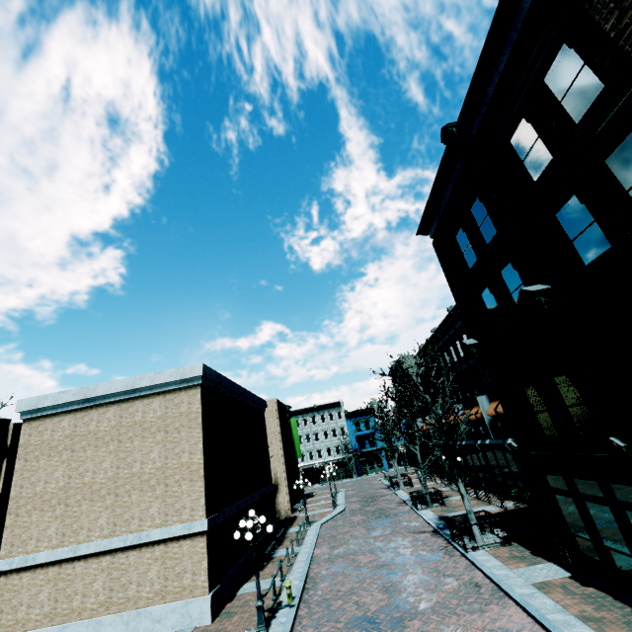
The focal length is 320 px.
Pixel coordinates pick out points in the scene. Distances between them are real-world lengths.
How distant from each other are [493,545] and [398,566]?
4.36 meters

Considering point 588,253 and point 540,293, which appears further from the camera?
point 540,293

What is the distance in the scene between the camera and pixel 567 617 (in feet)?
28.0

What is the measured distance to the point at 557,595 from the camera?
962cm

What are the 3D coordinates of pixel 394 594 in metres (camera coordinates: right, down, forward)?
(2.96, 10.53, 11.93)

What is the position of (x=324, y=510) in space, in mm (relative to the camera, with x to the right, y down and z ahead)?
(822, 19007, 30953)

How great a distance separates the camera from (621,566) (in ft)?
29.2

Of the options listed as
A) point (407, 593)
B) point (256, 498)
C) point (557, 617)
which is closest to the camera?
point (557, 617)

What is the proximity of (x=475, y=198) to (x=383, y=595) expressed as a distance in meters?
15.7

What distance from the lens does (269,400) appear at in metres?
36.5

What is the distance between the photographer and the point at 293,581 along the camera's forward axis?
14789 mm

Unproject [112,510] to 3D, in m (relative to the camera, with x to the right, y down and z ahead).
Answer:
(-9.13, 8.69, 14.15)

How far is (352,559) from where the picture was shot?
54.2 ft

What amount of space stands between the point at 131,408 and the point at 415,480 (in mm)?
34486

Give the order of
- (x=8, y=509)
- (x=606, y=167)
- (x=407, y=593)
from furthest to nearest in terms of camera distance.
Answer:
(x=8, y=509) > (x=407, y=593) > (x=606, y=167)

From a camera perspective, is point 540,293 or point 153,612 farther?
point 153,612

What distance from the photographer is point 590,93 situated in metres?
7.20

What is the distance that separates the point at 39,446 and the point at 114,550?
20.9ft

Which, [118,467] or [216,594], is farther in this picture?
[118,467]

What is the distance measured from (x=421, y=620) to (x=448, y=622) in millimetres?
866

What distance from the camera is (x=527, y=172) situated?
9508 millimetres

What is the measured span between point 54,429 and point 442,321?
26555 mm

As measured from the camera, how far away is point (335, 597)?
12.6m
